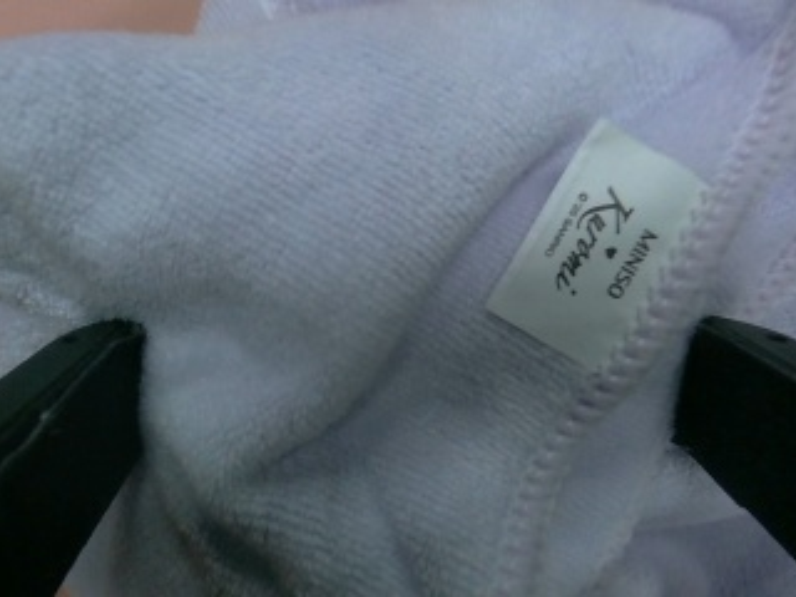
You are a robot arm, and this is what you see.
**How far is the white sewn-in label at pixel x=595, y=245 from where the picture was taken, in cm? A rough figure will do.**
about 8 cm

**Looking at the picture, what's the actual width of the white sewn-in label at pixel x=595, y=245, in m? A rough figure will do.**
about 0.02 m

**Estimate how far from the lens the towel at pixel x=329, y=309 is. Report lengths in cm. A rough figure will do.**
about 8 cm

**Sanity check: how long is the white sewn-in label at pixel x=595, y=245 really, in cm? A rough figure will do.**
about 4 cm

